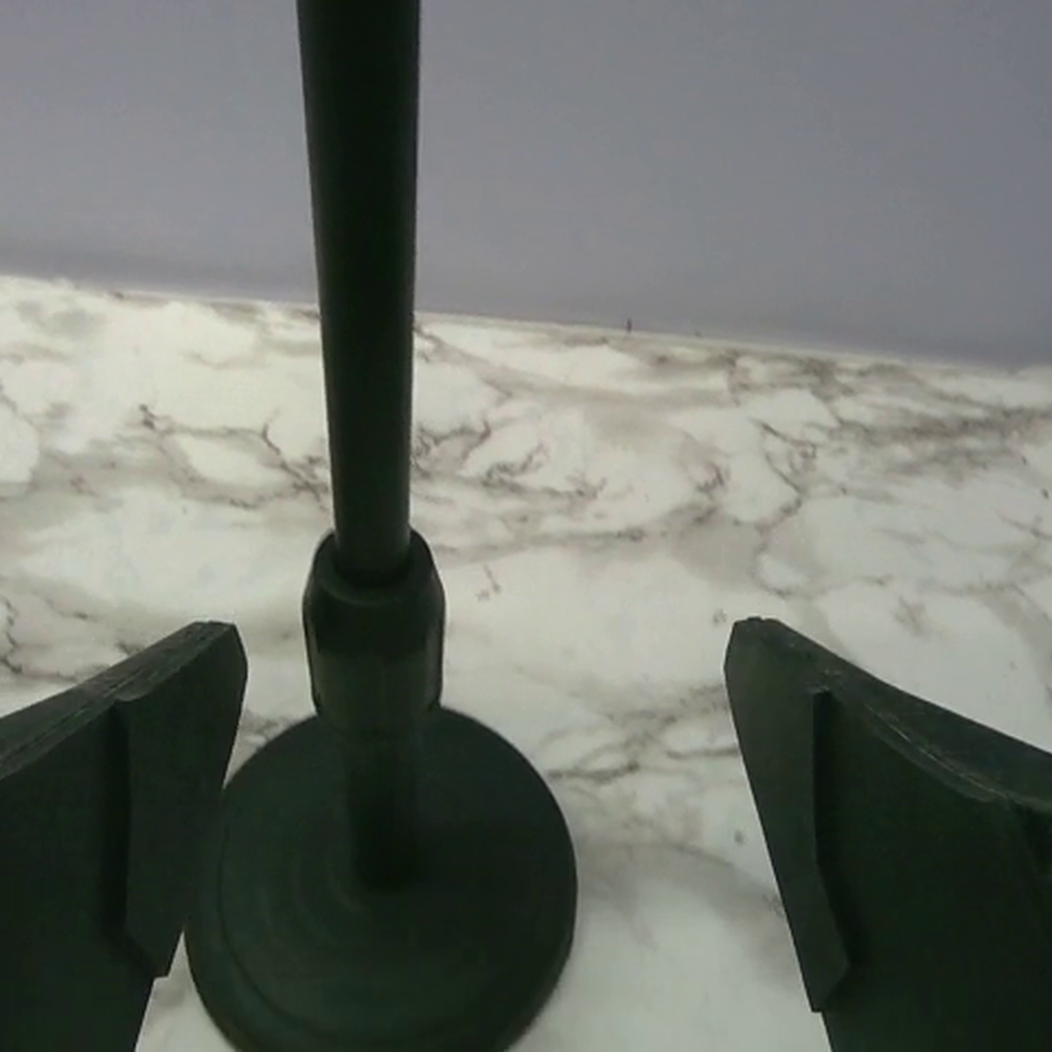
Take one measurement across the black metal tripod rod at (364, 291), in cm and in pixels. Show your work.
True size ≈ 1.1 cm
Edge pixels: (318, 291), (413, 291)
Apparent size = 413 - 318 = 95 px
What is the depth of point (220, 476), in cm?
34.4
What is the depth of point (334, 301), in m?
0.098
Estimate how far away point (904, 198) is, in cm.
39.4
